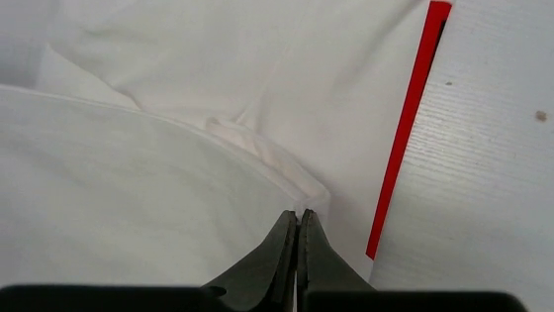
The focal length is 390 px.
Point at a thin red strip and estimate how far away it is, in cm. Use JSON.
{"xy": [406, 133], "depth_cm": 23.5}
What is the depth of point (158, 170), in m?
0.252
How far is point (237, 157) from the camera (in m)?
0.241
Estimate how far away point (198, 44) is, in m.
0.253
